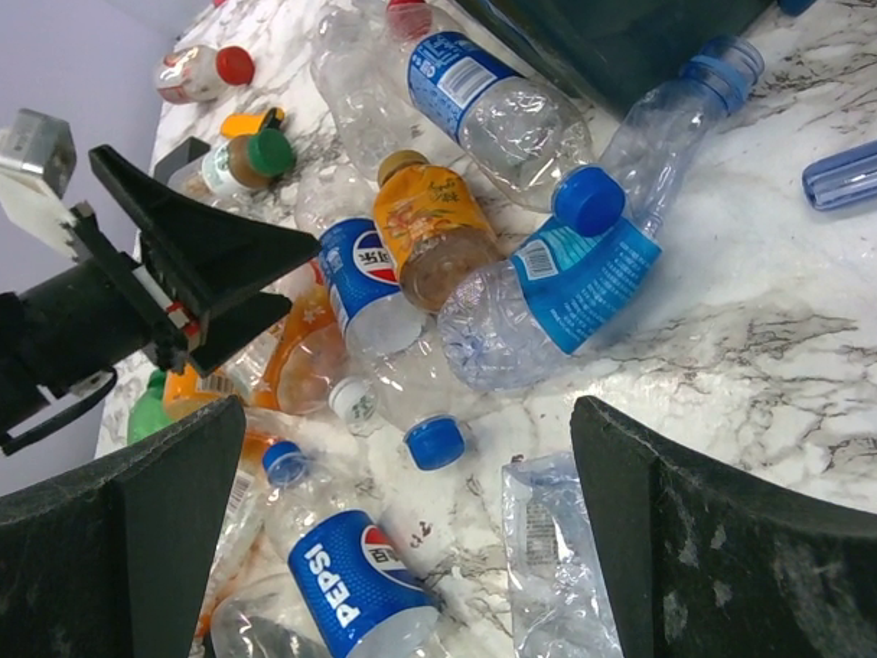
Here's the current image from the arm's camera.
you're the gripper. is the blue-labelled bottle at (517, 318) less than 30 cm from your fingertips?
yes
